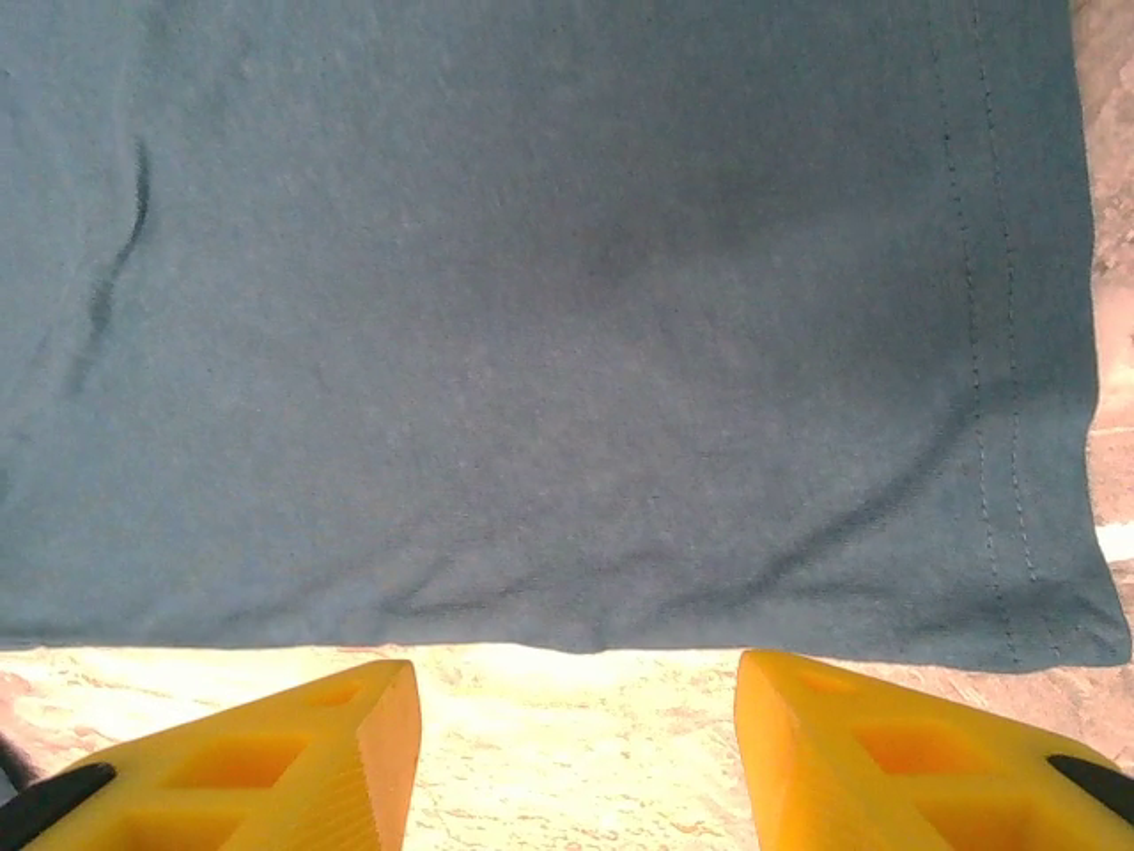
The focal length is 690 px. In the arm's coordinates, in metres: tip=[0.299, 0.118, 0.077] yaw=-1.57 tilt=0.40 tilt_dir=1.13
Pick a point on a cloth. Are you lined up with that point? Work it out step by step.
Cloth: pixel (580, 323)
Spot straight below the gripper: (678, 511)
Gap right in the picture ≈ -0.021 m
Gap up in the picture ≈ 0.040 m
Picture right, in the arm's axes = (cos(yaw), sin(yaw)) = (cos(-1.57), sin(-1.57)) = (0.001, -1.000)
Picture up, in the arm's axes = (-sin(yaw), cos(yaw)) = (1.000, 0.001)
Move = gap right · picture right + gap up · picture up = -0.021 · (0.001, -1.000) + 0.040 · (1.000, 0.001) = (0.040, 0.021) m
Target = tip + move = (0.299, 0.118) + (0.040, 0.021) = (0.339, 0.139) m
Length of the move = √(0.040² + 0.021²) = 0.045 m
Lined up (within 0.02 m)? 0.045 ≥ 0.02, so no
